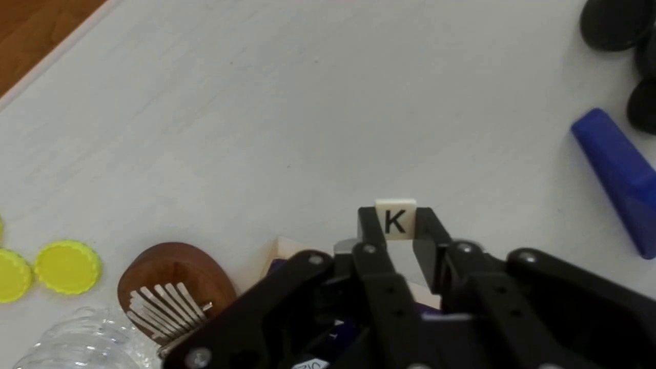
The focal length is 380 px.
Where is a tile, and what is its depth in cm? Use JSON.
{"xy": [403, 205], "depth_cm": 17.2}
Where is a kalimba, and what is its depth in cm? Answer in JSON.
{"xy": [204, 266], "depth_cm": 19.6}
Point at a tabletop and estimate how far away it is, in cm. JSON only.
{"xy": [287, 112], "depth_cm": 18.3}
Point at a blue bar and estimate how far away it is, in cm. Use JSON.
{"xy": [614, 180], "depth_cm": 18.9}
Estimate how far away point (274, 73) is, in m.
0.18
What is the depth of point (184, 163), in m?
0.19
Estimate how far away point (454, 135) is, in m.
0.19
